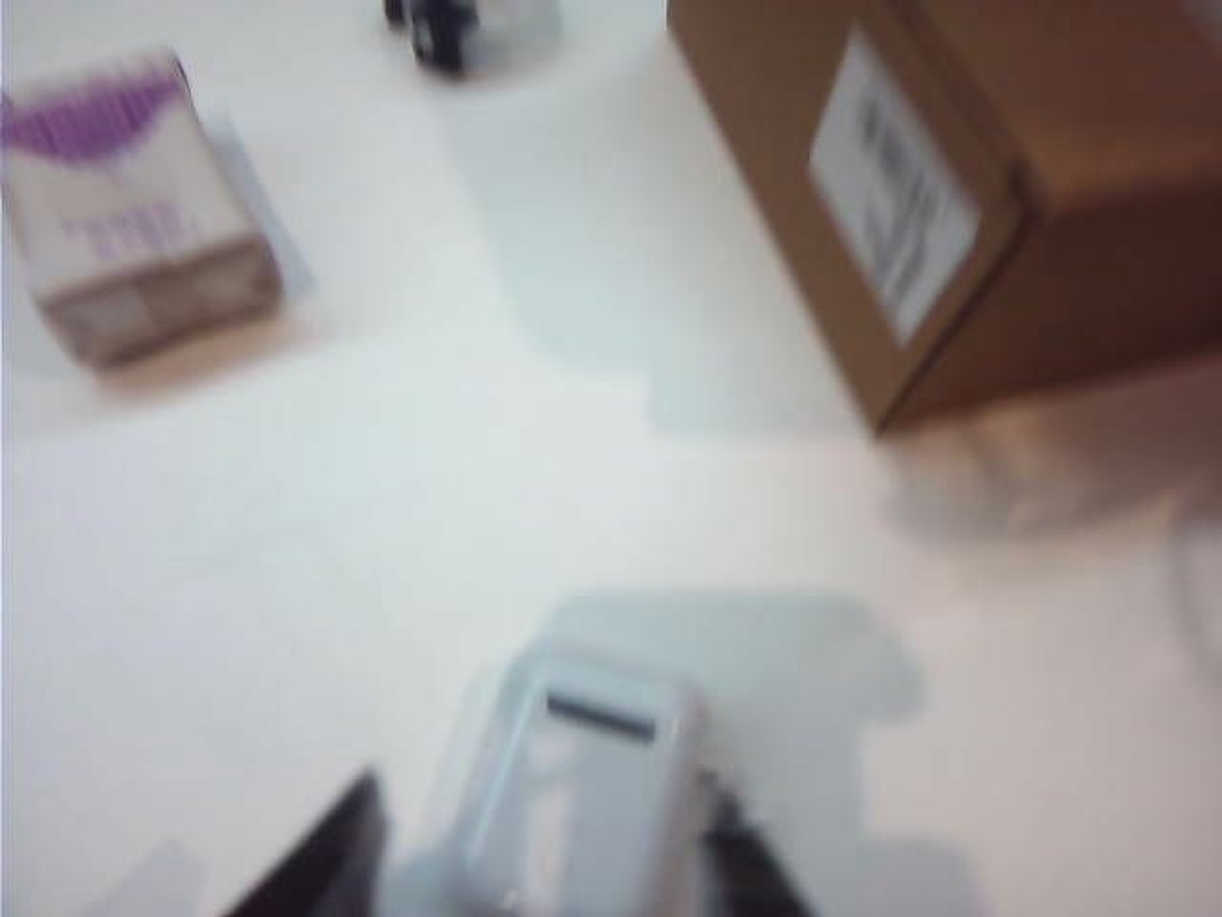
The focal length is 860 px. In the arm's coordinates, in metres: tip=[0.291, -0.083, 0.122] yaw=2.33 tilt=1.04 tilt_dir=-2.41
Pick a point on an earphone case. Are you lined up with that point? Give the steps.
Earphone case: pixel (583, 795)
Spot straight below the gripper: (550, 874)
Error right in the picture ~ 0.005 m
Error up in the picture ~ 0.013 m
Picture right, in the arm's axes = (cos(yaw), sin(yaw)) = (cos(2.33), sin(2.33)) = (-0.688, 0.725)
Picture up, in the arm's axes = (-sin(yaw), cos(yaw)) = (-0.725, -0.688)
Move = error right * picture right + error up * picture up = 0.005 * (-0.688, 0.725) + 0.013 * (-0.725, -0.688) = (-0.013, -0.005) m
Target = tip + move = (0.291, -0.083) + (-0.013, -0.005) = (0.278, -0.088) m
Length of the move = sqrt((-0.013)**2 + (-0.005)**2) = 0.014 m
Lined up (within 0.02 m)? 0.014 < 0.02, so yes
